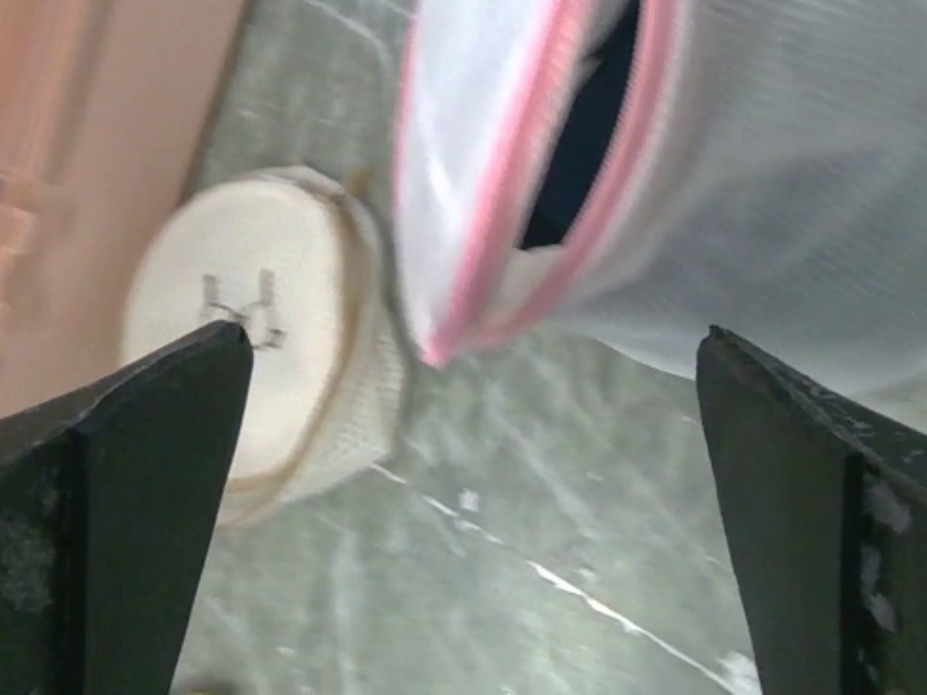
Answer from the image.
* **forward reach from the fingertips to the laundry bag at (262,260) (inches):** 7
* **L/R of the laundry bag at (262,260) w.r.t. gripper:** left
